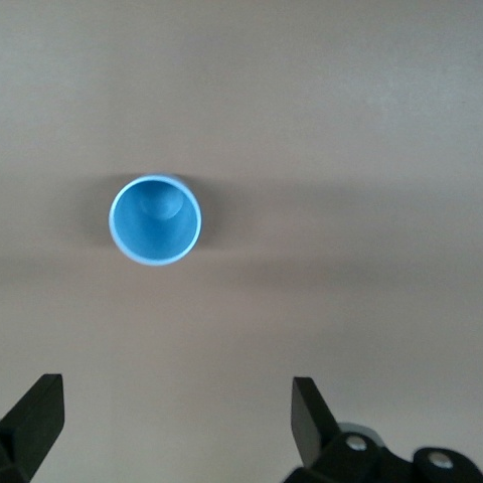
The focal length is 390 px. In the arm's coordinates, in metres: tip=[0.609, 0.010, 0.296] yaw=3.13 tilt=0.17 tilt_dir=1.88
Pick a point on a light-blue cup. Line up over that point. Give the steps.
Light-blue cup: pixel (156, 215)
Where the gripper would land: (180, 248)
Error right in the picture ≈ -0.026 m
Error up in the picture ≈ 0.012 m
Picture right, in the arm's axes = (cos(yaw), sin(yaw)) = (cos(3.13), sin(3.13)) = (-1.000, 0.012)
Picture up, in the arm's axes = (-sin(yaw), cos(yaw)) = (-0.012, -1.000)
Move = error right × picture right + error up × picture up = -0.026 × (-1.000, 0.012) + 0.012 × (-0.012, -1.000) = (0.026, -0.012) m
New position = tip + move = (0.609, 0.010) + (0.026, -0.012) = (0.635, -0.002) m
Length of the move = √(0.026² + (-0.012)²) = 0.029 m
Lined up to begin with (within 0.02 m)? 0.029 ≥ 0.02, so no
